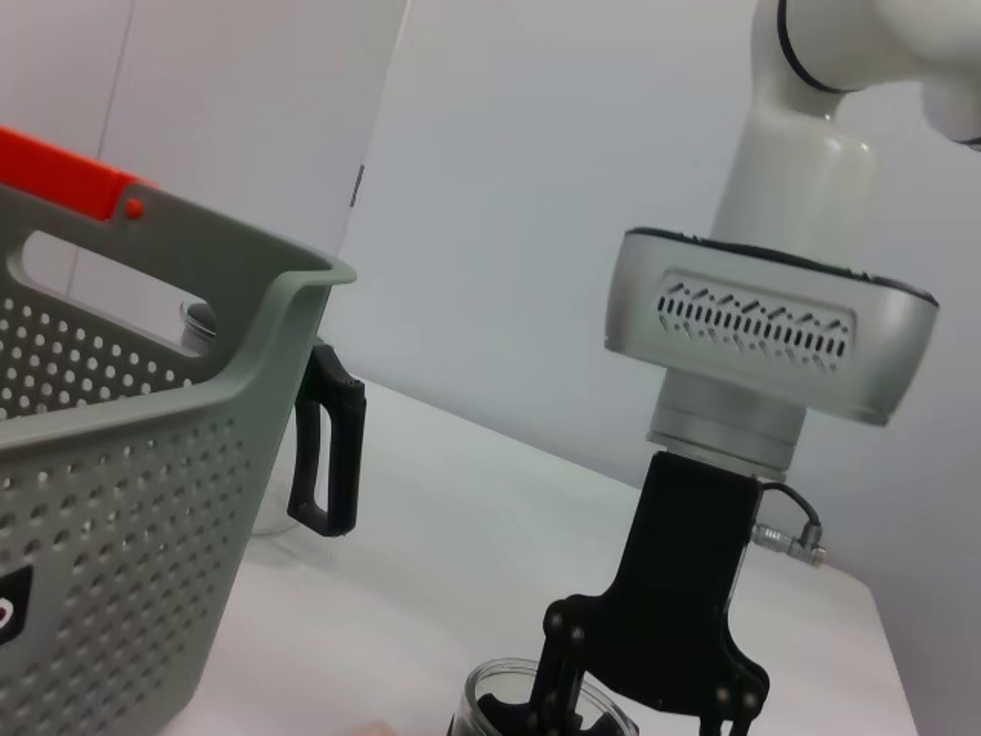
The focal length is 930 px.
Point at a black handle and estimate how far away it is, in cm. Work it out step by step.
Position in the image: (328, 387)
Edges: (319, 534), (334, 353)
Apparent size = √((334 − 319)² + (534 − 353)²) = 182 px
Real size ≈ 10.5 cm
Distance = focal length × real size / apparent size = 930 × 10.5 / 182 = 53.7 cm
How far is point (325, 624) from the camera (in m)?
0.486
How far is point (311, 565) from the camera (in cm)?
54.2
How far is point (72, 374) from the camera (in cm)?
42.5
